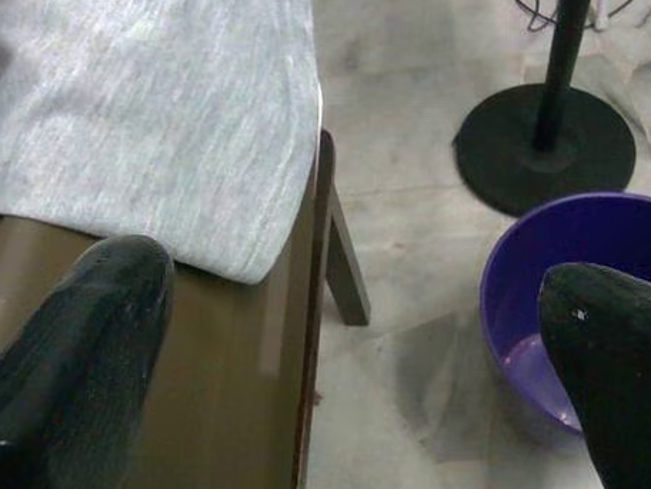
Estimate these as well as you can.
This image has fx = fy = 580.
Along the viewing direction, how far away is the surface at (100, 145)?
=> The surface at (100, 145) sits about 20.1 cm away.
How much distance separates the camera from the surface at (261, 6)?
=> It's 26.7 cm away.
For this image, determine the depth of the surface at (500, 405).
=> Approximately 80.5 cm.
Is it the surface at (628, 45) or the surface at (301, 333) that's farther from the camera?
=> My answer is the surface at (628, 45).
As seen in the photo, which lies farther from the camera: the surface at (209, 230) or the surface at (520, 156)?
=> The surface at (520, 156) is farther.
